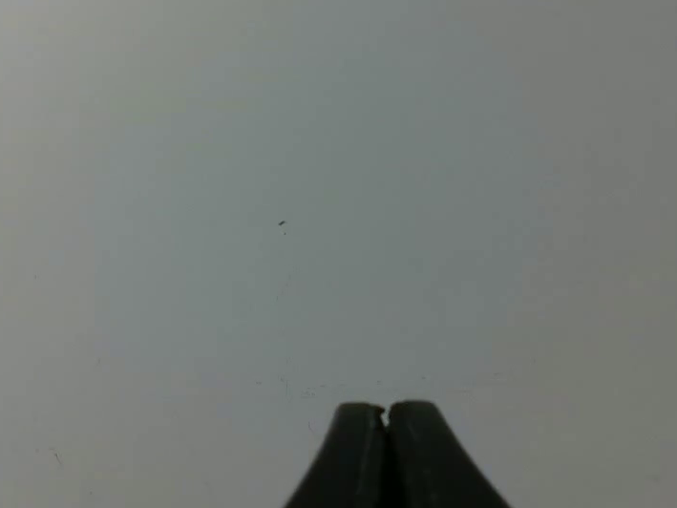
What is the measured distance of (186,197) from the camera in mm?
510

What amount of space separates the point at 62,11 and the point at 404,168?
224 millimetres

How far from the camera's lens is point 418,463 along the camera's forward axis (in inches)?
3.82

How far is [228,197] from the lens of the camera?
50.5cm

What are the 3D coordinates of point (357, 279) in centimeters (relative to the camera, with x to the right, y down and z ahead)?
(1.1, 1.4, 49.4)

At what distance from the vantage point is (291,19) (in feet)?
1.621

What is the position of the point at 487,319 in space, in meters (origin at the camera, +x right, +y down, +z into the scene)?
(0.083, 0.037, 0.482)

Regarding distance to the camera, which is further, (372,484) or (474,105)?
(474,105)

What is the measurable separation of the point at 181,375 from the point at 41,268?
0.353 feet

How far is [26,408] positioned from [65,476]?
0.158 ft

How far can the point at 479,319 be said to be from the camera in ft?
1.584

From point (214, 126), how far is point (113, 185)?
2.80 inches

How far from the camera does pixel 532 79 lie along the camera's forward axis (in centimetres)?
47.3

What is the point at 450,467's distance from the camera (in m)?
0.097

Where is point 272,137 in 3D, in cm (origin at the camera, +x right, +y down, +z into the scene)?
(-3.8, -6.7, 49.9)

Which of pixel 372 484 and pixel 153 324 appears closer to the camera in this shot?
pixel 372 484

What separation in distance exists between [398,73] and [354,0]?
4.8 cm

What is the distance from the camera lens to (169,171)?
511 millimetres

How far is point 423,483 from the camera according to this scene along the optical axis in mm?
93

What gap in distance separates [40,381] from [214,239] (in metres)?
0.140
